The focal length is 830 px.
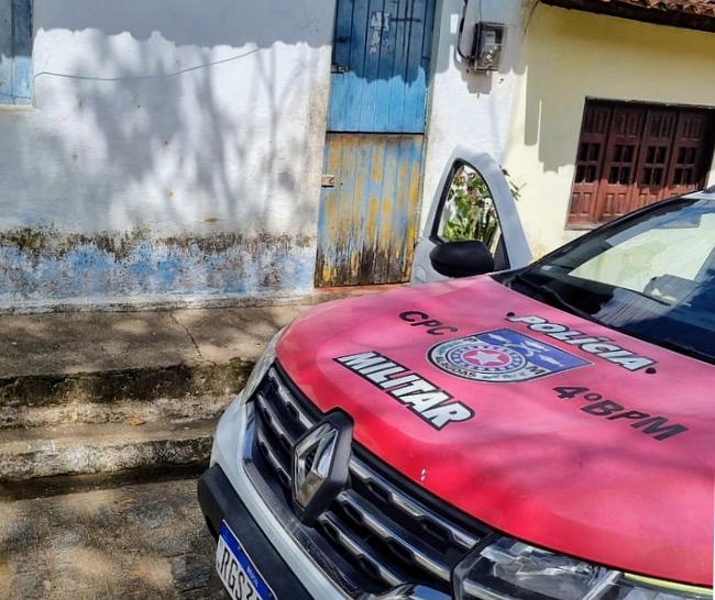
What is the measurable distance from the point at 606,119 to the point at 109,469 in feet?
17.3

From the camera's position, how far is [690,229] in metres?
3.20

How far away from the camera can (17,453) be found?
4012mm

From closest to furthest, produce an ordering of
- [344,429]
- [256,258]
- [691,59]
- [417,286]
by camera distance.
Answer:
[344,429]
[417,286]
[256,258]
[691,59]

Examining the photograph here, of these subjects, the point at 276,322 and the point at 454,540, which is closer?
the point at 454,540

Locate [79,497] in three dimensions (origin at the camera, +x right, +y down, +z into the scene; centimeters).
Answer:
(-132, 94, 395)

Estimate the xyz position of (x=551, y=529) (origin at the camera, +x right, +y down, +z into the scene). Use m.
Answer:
(0.40, 0.48, 1.73)

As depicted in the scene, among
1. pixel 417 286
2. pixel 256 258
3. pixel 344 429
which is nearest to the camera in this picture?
pixel 344 429

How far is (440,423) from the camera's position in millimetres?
2051

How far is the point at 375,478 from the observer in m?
2.06

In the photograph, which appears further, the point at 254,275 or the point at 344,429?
the point at 254,275

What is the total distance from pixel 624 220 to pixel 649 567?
81.4 inches

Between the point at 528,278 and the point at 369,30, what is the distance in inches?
137

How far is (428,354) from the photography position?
2424mm

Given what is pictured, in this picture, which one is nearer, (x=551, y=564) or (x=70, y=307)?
(x=551, y=564)

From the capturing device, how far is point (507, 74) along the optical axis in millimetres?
6574

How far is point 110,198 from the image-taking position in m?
5.43

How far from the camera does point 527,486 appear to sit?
181 centimetres

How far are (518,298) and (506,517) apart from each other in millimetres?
1247

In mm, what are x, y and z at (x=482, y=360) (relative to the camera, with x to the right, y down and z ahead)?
(354, 173, 2359)

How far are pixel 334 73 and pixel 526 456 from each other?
4566 mm

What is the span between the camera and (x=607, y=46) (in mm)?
7020

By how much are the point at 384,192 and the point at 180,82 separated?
1.79m
